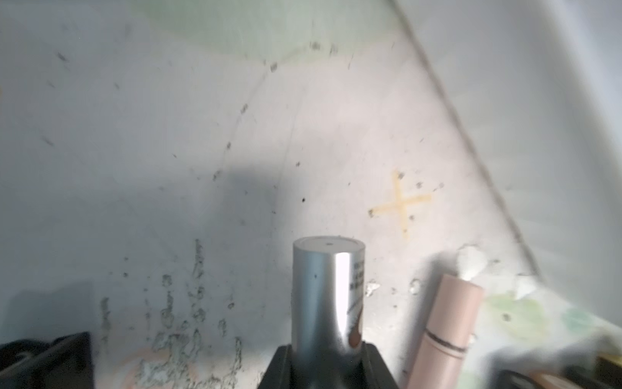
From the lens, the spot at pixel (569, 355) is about 13.8 cm away.
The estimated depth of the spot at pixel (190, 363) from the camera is 12.0 cm.
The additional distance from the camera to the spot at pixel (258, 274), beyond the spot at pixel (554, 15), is 5.4 cm.
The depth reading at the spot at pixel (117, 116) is 11.7 cm.
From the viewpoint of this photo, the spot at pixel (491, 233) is 13.3 cm away.
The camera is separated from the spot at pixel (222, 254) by 12.1 cm.
